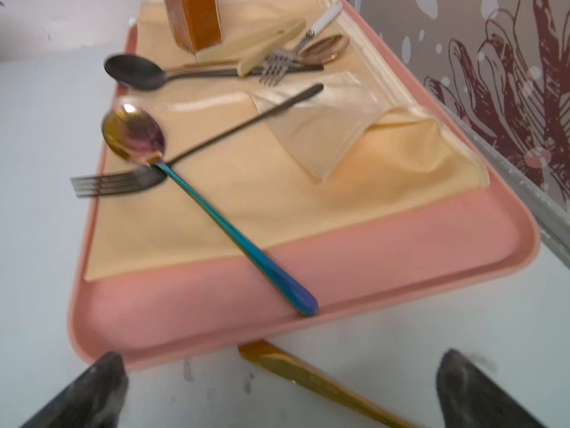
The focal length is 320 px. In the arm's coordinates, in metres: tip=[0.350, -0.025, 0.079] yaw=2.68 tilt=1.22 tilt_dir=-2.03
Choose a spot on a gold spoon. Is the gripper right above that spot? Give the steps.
Gold spoon: at (336, 391)
Where the gripper would land: (279, 417)
Error right in the picture ≈ 0.027 m
Error up in the picture ≈ 0.010 m
Picture right, in the arm's axes = (cos(yaw), sin(yaw)) = (cos(2.68), sin(2.68)) = (-0.895, 0.445)
Picture up, in the arm's axes = (-sin(yaw), cos(yaw)) = (-0.445, -0.895)
Move = error right · picture right + error up · picture up = 0.027 · (-0.895, 0.445) + 0.010 · (-0.445, -0.895) = (-0.029, 0.003) m
Target = tip + move = (0.350, -0.025) + (-0.029, 0.003) = (0.321, -0.022) m
Length of the move = √((-0.029)² + 0.003²) = 0.029 m
Lined up (within 0.02 m)? 0.029 ≥ 0.02, so no
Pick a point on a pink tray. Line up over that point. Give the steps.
Pink tray: at (361, 273)
Where the gripper would land: (279, 417)
Error right in the picture ≈ 0.049 m
Error up in the picture ≈ 0.067 m
Picture right, in the arm's axes = (cos(yaw), sin(yaw)) = (cos(2.68), sin(2.68)) = (-0.895, 0.445)
Picture up, in the arm's axes = (-sin(yaw), cos(yaw)) = (-0.445, -0.895)
Move = error right · picture right + error up · picture up = 0.049 · (-0.895, 0.445) + 0.067 · (-0.445, -0.895) = (-0.074, -0.038) m
Target = tip + move = (0.350, -0.025) + (-0.074, -0.038) = (0.276, -0.063) m
Length of the move = √((-0.074)² + (-0.038)²) = 0.083 m
Already lined up (within 0.02 m)? 0.083 ≥ 0.02, so no
